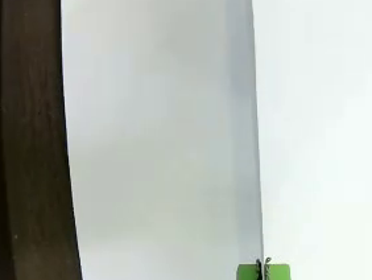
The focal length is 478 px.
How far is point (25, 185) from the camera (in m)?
0.166
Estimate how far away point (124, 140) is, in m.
0.175
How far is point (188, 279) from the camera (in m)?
0.211
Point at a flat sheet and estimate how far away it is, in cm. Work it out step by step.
Pixel: (153, 114)
Opposite edges: (66, 122), (255, 113)
Apparent size = √((255 − 66)² + (122 − 113)²) = 189 px
Physical size ≈ 7.3 cm
Distance = focal length × physical size / apparent size = 478 × 7.3 / 189 = 18.5 cm
